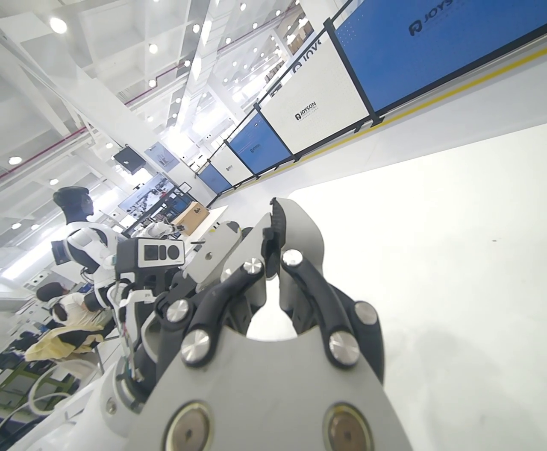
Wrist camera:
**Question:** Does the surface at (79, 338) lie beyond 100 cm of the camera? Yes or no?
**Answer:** yes

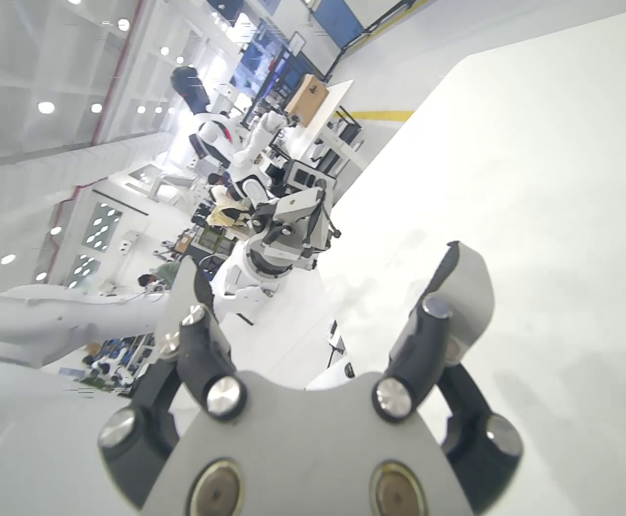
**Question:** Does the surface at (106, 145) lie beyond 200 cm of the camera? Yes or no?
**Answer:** yes

